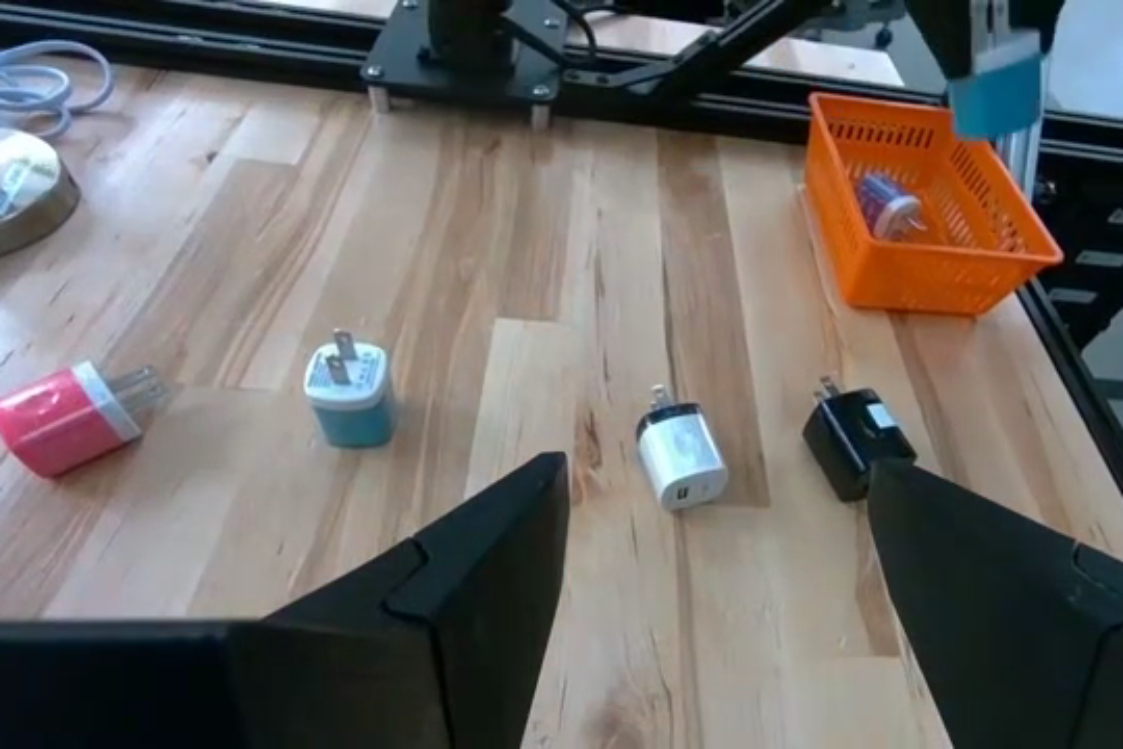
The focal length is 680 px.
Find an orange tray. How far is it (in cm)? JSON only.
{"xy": [928, 198], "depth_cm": 46.7}
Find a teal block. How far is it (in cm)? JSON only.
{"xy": [997, 84], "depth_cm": 26.5}
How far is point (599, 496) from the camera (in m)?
0.288
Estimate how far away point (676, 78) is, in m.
0.460
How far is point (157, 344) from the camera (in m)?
0.305
